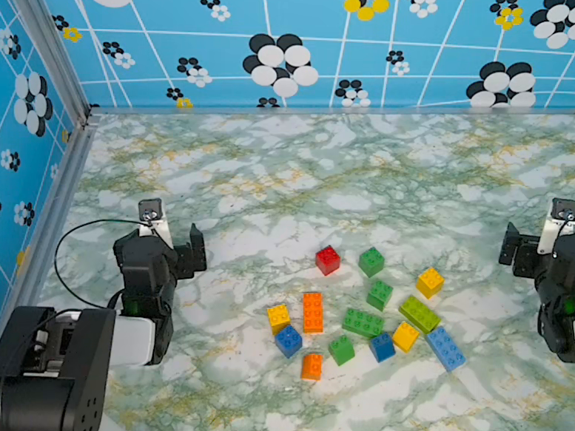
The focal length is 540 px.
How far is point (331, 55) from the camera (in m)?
1.166
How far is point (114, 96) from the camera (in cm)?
124.4
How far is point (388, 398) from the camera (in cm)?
84.4
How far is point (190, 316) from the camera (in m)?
0.927
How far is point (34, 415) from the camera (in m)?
0.446
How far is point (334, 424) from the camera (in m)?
0.819
